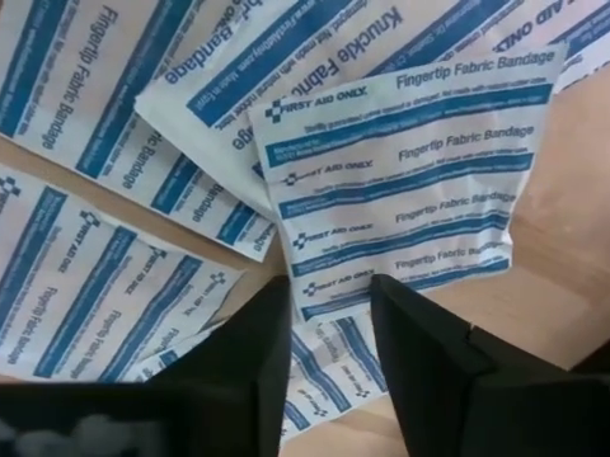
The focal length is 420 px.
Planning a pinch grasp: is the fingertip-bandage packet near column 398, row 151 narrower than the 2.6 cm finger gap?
no
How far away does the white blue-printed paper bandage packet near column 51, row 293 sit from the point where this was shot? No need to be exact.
Looks like 9 cm.
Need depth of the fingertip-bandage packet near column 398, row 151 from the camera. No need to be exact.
It's roughly 9 cm from the lens.
